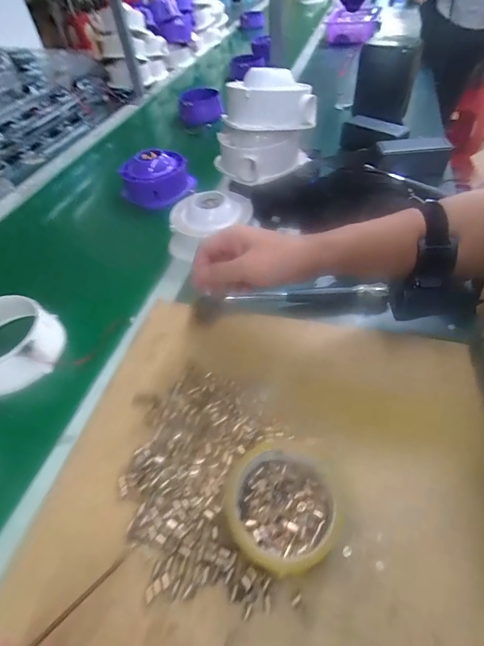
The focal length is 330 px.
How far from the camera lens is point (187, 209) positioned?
1.687 feet

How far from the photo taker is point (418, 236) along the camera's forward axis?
333 mm

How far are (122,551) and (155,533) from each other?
0.095 ft

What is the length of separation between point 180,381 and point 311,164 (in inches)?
16.17

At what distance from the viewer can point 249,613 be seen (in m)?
0.25

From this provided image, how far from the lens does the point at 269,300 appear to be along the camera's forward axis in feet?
1.47

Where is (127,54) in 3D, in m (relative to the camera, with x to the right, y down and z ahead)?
(-0.347, -0.809, 1.009)

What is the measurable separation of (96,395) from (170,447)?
0.405 feet

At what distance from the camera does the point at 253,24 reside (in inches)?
67.68

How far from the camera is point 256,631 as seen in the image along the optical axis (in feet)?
0.81

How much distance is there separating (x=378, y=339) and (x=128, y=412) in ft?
1.01

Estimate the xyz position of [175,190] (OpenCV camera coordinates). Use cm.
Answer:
(-13.2, -26.4, 66.5)

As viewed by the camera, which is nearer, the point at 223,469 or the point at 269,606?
the point at 269,606

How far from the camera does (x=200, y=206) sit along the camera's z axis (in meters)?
0.52

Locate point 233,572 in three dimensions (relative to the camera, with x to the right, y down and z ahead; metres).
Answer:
(-0.007, 0.200, 0.268)

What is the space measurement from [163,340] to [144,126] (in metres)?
1.08

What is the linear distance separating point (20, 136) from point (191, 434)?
0.88 metres

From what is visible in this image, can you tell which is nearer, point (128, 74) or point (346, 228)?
point (346, 228)

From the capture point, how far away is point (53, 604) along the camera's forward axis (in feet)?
0.83

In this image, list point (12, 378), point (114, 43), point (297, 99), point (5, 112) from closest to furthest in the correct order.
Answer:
point (12, 378), point (297, 99), point (5, 112), point (114, 43)

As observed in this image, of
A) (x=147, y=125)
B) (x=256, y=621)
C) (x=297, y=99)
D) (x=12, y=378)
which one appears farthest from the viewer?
(x=147, y=125)

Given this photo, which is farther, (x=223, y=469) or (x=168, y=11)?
(x=168, y=11)

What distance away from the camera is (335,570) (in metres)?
0.27
